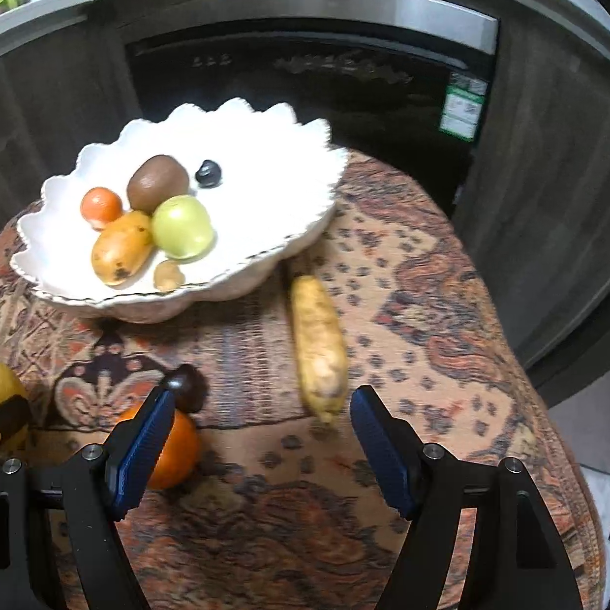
### I'm curious how wide the banana near (321, 355) is. In inches, please.
Looks like 1.1in.

### How far off is the white scalloped bowl near (272, 206) from the brown kiwi near (160, 180)? In inches, please.
Estimated: 4.0in.

### How far into the scene is the brown kiwi, counting from the camera? In inches, please.
9.3in or so.

### Estimate depth: the white scalloped bowl. In inches, please.
Estimated at 10.0in.

### how far the banana near (321, 355) from the patterned cloth near (283, 520)
In inches, please.
Close to 3.7in.

